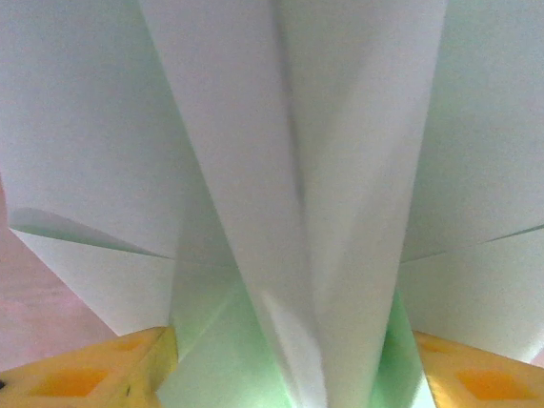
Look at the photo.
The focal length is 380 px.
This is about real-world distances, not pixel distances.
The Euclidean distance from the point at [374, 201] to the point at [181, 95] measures 4.4 cm.
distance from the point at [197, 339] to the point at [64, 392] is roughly 2.7 cm
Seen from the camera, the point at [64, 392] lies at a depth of 7.1 cm.
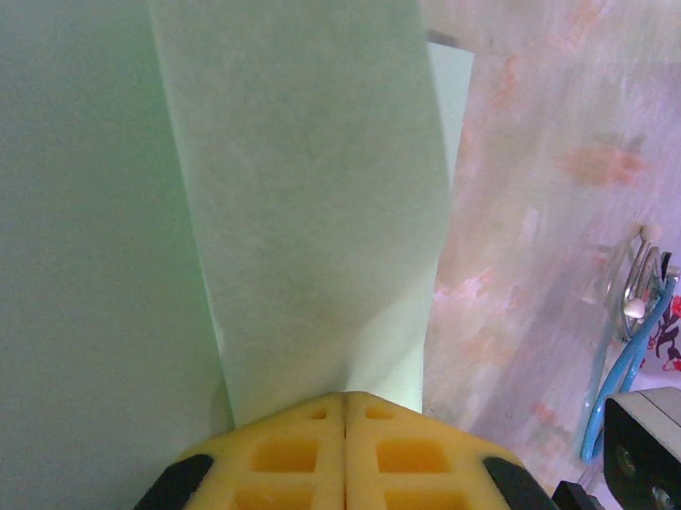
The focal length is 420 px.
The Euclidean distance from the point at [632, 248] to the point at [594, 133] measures 17.3 cm.
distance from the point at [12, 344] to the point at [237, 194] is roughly 3.2 cm
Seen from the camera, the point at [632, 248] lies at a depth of 29.7 cm.
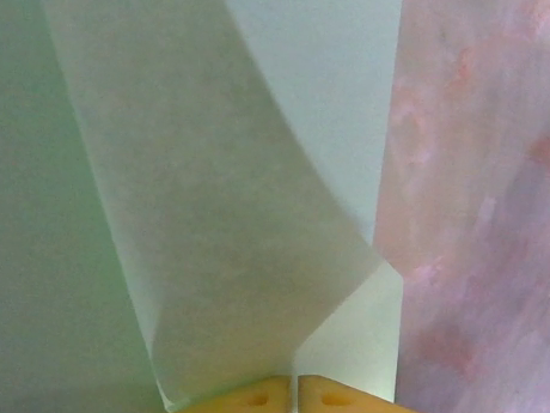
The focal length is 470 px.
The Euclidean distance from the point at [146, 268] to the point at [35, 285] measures 1.6 cm.
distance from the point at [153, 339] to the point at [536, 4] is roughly 14.7 cm
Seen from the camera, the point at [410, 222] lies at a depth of 12.4 cm.
